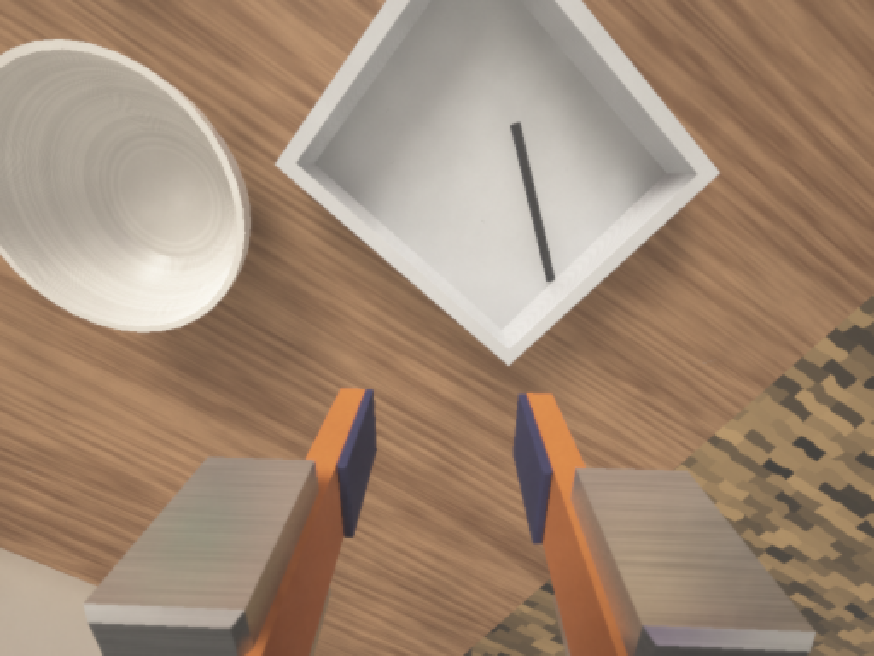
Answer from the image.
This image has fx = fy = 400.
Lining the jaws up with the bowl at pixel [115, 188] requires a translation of 6.6 in left and 1.7 in up.
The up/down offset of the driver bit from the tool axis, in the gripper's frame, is 1.5 in up.
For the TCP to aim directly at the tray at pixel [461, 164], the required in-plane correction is 0.2 in right and 2.2 in up.
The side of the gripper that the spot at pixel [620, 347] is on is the right.
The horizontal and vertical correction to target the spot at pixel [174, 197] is 5.5 in left and 1.6 in up.
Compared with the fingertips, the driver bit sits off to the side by 1.6 in right.
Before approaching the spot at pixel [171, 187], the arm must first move 5.5 in left and 1.8 in up.
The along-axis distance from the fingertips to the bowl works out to 5.3 in.
